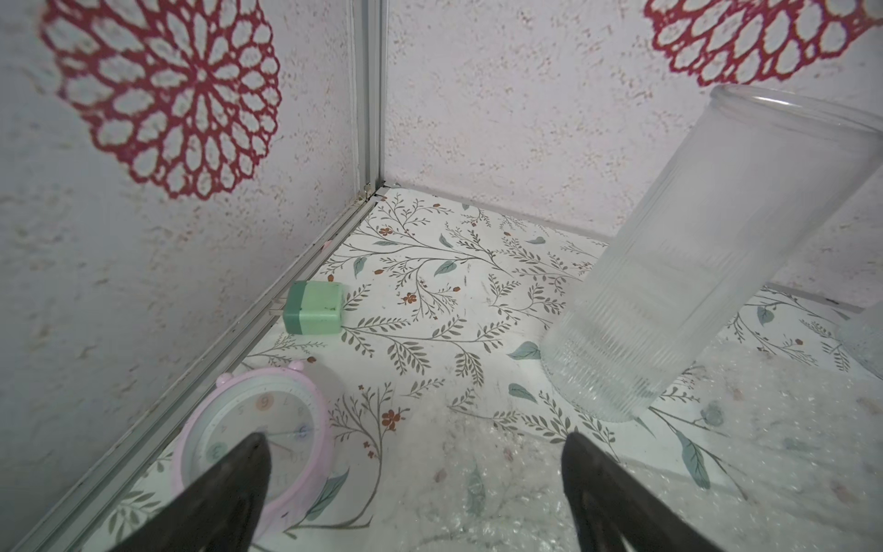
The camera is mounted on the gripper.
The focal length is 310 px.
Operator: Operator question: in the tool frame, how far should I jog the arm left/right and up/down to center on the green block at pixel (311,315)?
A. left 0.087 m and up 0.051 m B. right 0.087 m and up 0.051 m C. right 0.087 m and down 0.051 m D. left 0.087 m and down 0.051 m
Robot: D. left 0.087 m and down 0.051 m
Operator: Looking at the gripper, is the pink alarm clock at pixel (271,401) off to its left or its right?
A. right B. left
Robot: B. left
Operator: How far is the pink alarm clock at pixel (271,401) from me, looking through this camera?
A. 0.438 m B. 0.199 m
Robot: B. 0.199 m
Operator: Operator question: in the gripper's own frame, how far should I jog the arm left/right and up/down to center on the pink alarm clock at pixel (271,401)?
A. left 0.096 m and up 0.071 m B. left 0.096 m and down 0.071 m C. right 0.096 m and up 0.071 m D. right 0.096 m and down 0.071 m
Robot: B. left 0.096 m and down 0.071 m
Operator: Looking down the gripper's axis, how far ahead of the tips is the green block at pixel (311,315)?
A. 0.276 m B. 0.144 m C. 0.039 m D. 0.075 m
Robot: B. 0.144 m
